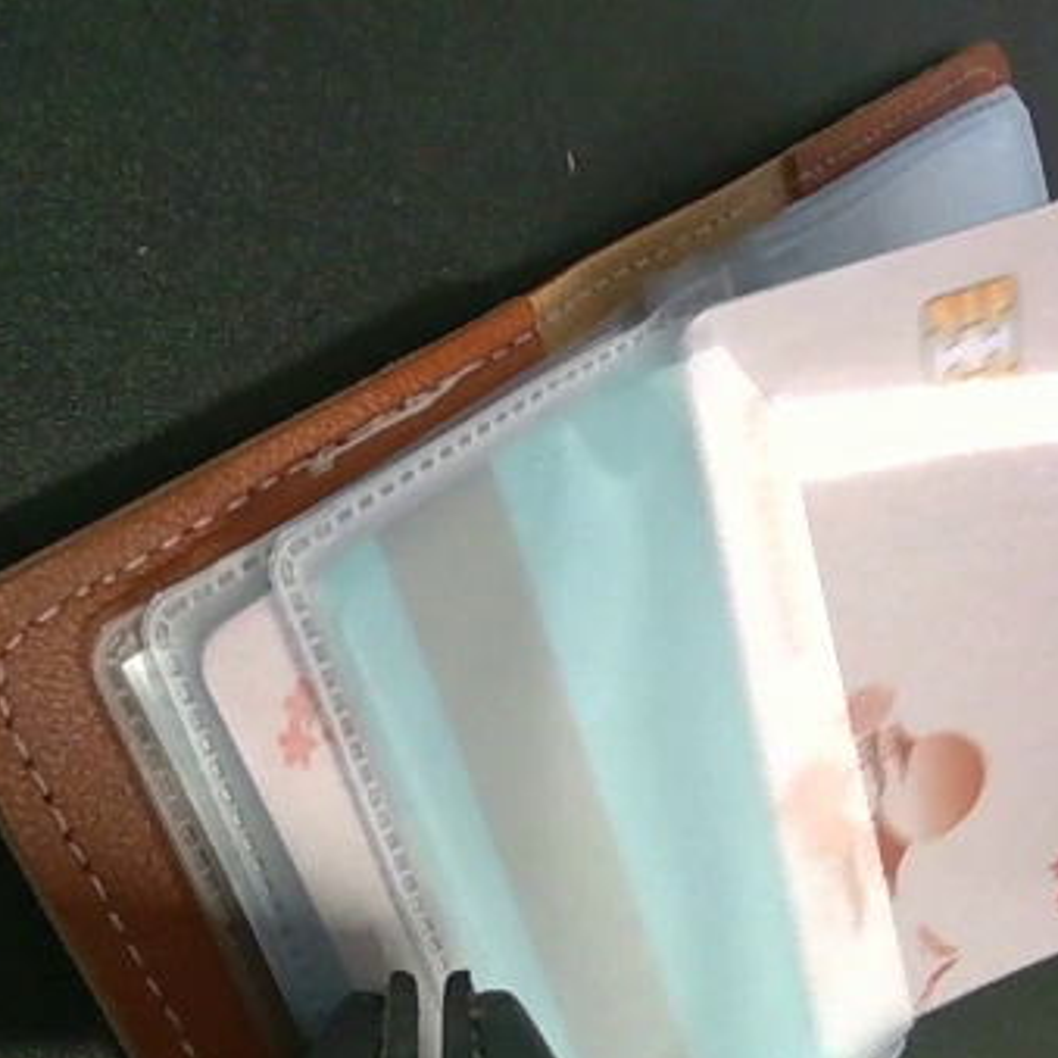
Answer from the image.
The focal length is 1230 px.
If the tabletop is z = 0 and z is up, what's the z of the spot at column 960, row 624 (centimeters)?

2.3 centimeters

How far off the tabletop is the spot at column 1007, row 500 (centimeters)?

2.7 centimeters

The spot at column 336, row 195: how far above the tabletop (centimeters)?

0.0 centimeters

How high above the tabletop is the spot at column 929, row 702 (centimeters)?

2.0 centimeters

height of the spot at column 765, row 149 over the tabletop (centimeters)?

0.0 centimeters

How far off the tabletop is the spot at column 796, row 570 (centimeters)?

1.5 centimeters

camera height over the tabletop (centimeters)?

8.0 centimeters

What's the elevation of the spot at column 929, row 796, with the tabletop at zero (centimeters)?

1.8 centimeters

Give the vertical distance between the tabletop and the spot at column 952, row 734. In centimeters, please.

2.0 centimeters

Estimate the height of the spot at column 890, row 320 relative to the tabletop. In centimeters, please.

2.3 centimeters

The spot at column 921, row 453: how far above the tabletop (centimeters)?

2.3 centimeters

